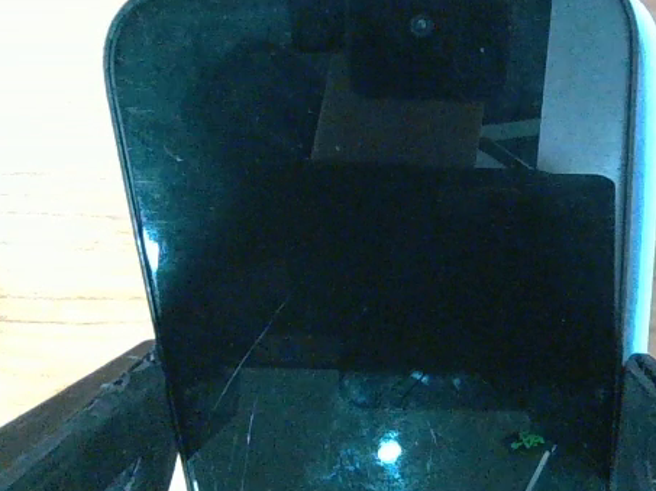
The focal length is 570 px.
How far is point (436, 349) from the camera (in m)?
0.081
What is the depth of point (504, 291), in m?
0.079
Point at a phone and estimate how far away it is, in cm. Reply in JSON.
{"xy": [391, 167], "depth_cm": 7.6}
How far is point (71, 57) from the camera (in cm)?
14.1
